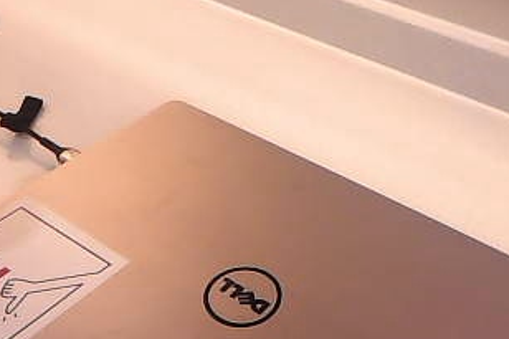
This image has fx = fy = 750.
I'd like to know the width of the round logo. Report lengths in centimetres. Roughly 4.0 centimetres.
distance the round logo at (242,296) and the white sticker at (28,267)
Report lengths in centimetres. Roughly 11.6 centimetres.
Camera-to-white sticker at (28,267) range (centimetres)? Roughly 40.2 centimetres.
